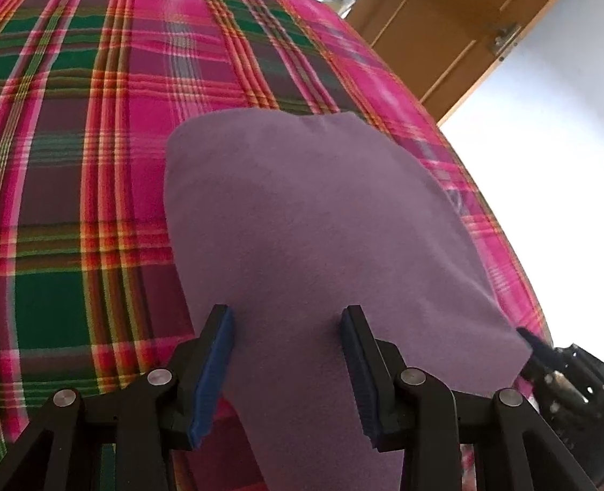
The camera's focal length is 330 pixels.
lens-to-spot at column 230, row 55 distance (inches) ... 11.3
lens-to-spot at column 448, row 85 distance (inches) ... 48.7
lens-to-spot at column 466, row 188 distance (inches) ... 15.2
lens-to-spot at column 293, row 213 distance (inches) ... 6.1
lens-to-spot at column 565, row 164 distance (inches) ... 41.9
